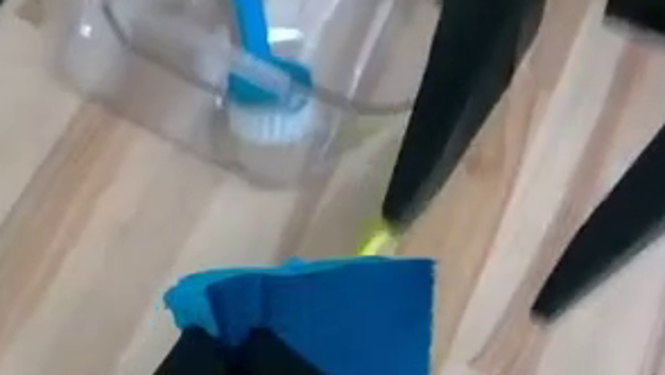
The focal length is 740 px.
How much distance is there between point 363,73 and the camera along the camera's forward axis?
0.407m

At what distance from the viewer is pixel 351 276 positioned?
0.136 meters

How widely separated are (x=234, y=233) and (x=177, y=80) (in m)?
0.080

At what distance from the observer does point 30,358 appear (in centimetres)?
29.4

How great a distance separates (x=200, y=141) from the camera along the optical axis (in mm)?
355

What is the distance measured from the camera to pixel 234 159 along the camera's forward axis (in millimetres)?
358

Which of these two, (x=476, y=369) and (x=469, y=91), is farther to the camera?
(x=476, y=369)

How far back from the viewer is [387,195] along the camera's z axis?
15.3cm

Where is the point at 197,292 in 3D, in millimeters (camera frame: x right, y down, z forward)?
(-21, 16, 112)

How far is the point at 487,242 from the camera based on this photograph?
1.292ft

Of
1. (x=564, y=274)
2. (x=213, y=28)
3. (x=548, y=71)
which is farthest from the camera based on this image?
(x=548, y=71)

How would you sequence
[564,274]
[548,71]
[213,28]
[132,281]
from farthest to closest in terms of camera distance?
[548,71] → [213,28] → [132,281] → [564,274]

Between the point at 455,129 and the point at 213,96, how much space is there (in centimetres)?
17.7

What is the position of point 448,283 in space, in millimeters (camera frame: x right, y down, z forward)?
(54, 47, 378)

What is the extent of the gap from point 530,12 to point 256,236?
0.682 feet

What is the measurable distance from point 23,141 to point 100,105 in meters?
0.041

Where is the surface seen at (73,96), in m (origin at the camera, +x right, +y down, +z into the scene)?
(-0.124, -0.045, 0.345)

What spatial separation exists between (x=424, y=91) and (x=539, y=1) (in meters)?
0.035

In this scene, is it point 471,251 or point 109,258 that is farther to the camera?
point 471,251

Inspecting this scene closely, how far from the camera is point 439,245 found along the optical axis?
0.384m

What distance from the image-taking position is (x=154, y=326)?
31.9 cm

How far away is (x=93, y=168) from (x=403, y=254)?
0.155 meters

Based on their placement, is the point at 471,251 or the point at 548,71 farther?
the point at 548,71
